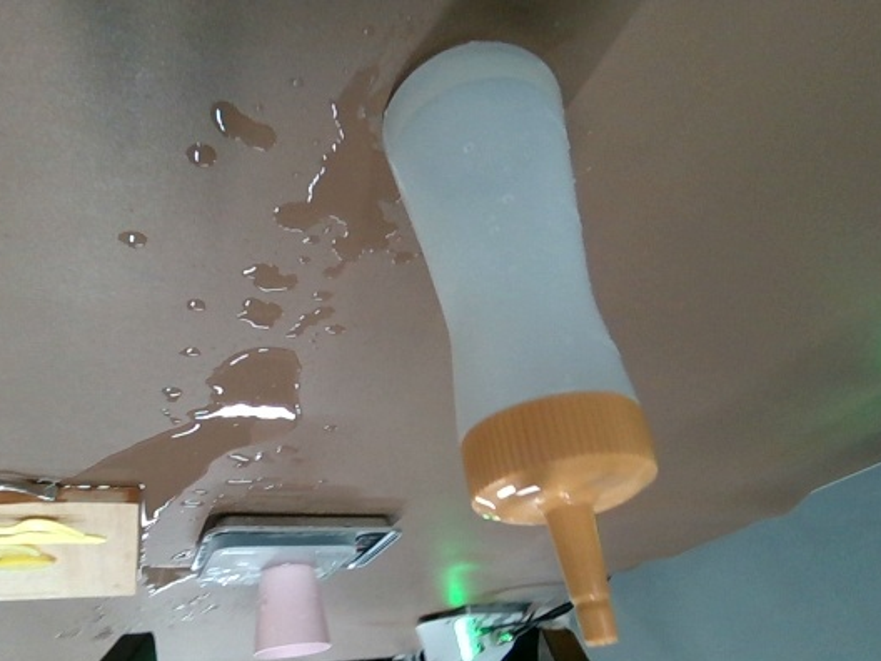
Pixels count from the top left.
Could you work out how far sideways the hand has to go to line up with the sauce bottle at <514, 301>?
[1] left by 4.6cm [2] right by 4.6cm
2
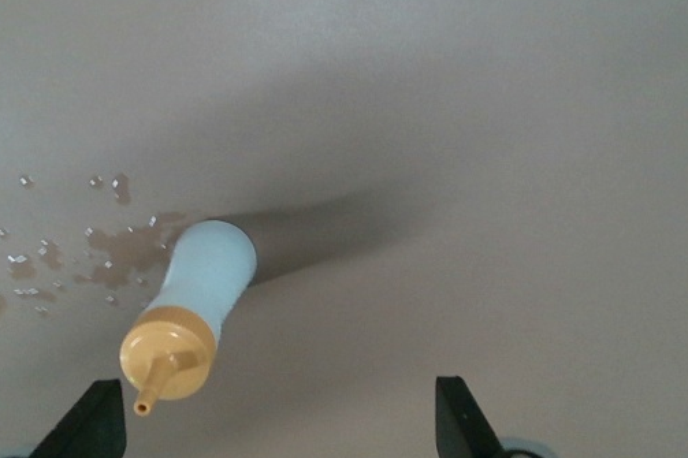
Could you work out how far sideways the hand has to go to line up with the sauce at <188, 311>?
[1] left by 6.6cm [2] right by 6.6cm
1
